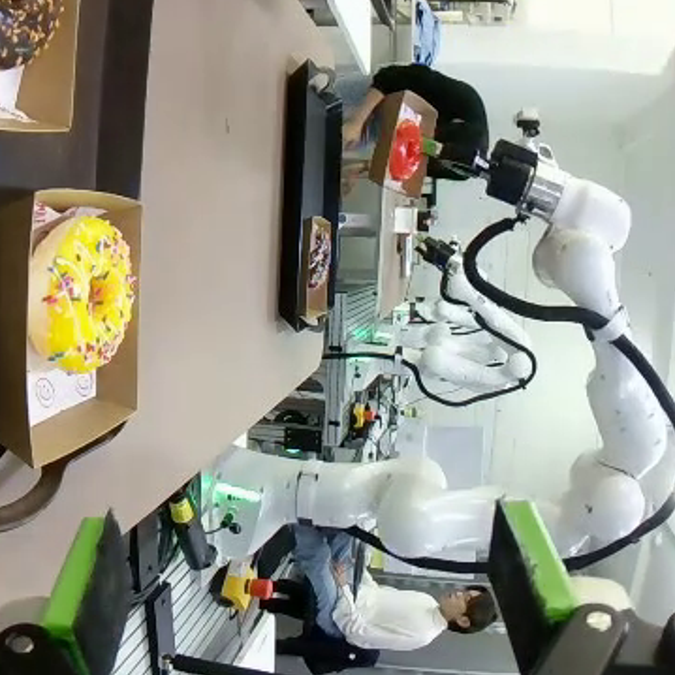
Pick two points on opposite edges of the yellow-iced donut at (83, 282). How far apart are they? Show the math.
True size ≈ 8.9 cm
Opposite edges: (81, 217), (81, 371)
Size in the image = 371 − 217 = 154 px
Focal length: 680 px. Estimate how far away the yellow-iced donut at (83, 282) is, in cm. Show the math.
Distance = focal length × true size ÷ size in the image = 680 × 8.9 ÷ 154 = 39.3 cm
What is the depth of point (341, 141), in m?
1.186
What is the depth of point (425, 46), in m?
3.447
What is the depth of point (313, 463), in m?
1.154
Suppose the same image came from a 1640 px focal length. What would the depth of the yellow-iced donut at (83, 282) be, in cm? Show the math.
Distance = focal length × true size ÷ size in the image = 1640 × 8.9 ÷ 154 = 94.8 cm
